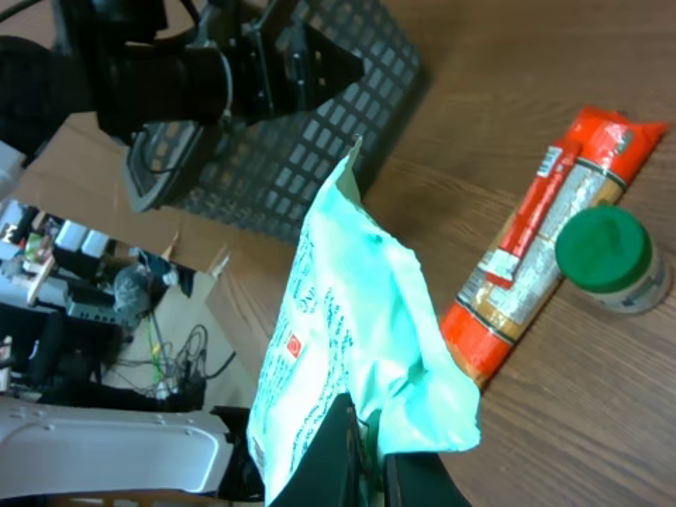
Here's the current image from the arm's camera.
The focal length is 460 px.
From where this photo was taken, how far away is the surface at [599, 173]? 40.0 centimeters
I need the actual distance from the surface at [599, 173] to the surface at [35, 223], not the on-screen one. 427.3 centimeters
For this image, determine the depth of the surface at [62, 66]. 30.4 centimeters
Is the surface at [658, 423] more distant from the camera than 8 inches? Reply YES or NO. YES
